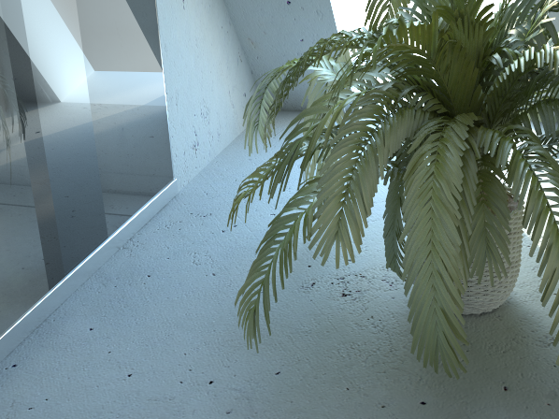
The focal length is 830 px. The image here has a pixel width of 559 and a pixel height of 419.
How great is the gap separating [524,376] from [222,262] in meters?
0.91

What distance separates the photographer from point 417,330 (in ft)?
5.55

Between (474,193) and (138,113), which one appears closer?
(474,193)

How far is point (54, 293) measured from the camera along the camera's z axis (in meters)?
2.17

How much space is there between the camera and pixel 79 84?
2.22 m

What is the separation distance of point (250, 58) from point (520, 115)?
1.82 metres

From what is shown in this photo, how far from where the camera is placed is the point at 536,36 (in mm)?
1891

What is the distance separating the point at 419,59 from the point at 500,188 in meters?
0.33

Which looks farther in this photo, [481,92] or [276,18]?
[276,18]

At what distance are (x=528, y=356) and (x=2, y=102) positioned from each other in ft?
4.39

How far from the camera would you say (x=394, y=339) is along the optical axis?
201 cm

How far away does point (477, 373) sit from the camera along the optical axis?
1874 mm

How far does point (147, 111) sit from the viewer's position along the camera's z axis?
263 centimetres

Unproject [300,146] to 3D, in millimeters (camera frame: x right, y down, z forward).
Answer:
(45, -139, 1824)

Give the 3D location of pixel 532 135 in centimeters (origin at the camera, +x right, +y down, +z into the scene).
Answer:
(52, -15, 175)

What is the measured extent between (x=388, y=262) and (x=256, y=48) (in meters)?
1.68

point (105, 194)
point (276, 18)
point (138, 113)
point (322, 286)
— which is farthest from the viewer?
point (276, 18)

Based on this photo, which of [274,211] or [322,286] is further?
[274,211]

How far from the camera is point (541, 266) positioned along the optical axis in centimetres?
159

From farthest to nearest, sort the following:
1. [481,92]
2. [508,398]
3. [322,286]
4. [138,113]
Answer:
[138,113] → [322,286] → [481,92] → [508,398]

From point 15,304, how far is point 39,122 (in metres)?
0.46

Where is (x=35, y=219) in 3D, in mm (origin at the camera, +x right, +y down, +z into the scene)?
(-619, 26, 2069)

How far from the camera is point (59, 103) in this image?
213cm
